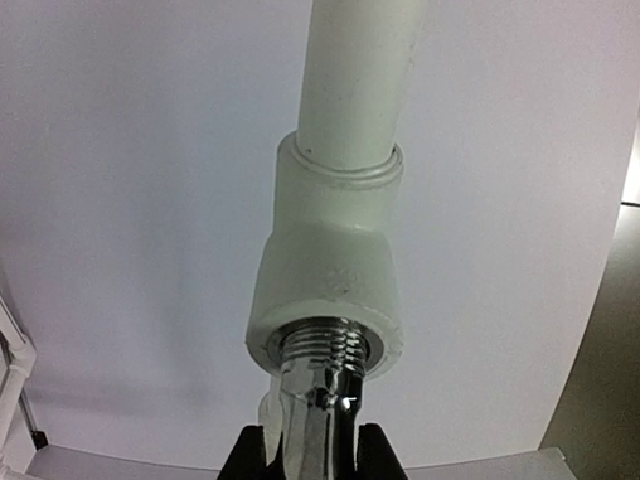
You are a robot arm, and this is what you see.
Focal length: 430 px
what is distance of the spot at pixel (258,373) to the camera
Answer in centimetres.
58.5
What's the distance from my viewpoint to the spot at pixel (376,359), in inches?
4.0
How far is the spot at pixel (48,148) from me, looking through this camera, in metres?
0.447
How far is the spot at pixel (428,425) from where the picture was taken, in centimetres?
65.9
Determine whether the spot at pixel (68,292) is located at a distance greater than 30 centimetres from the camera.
Yes.
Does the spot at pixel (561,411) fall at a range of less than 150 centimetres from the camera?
Yes.
